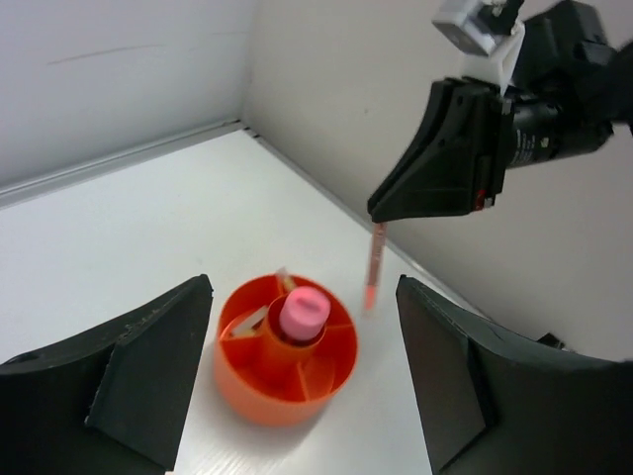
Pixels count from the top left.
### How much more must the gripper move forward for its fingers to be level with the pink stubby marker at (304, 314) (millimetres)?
92mm

